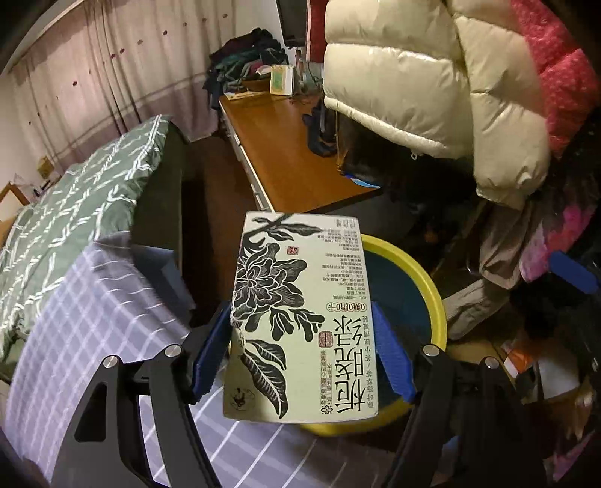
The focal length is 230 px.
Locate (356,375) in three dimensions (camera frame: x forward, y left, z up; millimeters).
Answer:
(90, -26, -58)

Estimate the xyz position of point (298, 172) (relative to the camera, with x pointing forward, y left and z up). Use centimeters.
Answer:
(61.1, -0.2, 20.6)

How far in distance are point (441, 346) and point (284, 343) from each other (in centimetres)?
18.5

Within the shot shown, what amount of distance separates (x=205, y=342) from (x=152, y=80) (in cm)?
277.8

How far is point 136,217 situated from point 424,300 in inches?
33.38

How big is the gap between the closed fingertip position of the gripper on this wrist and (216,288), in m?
1.090

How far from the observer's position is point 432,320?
0.213 meters

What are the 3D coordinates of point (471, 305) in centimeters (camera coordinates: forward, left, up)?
(36.1, -35.0, -11.8)

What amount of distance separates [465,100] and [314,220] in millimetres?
214

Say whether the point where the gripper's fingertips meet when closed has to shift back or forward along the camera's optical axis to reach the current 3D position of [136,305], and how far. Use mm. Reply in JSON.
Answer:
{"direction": "forward", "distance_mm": 64}

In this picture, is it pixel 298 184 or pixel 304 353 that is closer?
pixel 304 353

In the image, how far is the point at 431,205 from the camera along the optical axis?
1.136 ft

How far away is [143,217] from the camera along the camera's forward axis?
28.11 inches

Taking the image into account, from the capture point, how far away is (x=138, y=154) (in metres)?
0.904

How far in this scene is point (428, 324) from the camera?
21.9 cm

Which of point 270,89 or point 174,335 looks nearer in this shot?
point 174,335

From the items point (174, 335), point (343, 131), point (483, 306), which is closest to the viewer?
point (174, 335)

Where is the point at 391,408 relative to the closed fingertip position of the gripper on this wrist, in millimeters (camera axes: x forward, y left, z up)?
(29, -85, -111)

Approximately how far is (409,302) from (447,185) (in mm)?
211

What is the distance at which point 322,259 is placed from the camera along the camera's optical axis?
121 mm

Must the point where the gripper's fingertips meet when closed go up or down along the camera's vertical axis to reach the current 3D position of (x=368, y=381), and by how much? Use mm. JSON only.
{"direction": "down", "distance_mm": 26}

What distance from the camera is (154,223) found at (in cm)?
79.6

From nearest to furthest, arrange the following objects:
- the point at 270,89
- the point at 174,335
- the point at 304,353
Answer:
1. the point at 304,353
2. the point at 174,335
3. the point at 270,89

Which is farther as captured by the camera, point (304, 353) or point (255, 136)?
point (255, 136)

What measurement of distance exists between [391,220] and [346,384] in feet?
1.989

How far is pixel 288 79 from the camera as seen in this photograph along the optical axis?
43.15 inches

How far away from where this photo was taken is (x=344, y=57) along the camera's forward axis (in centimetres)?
25.1
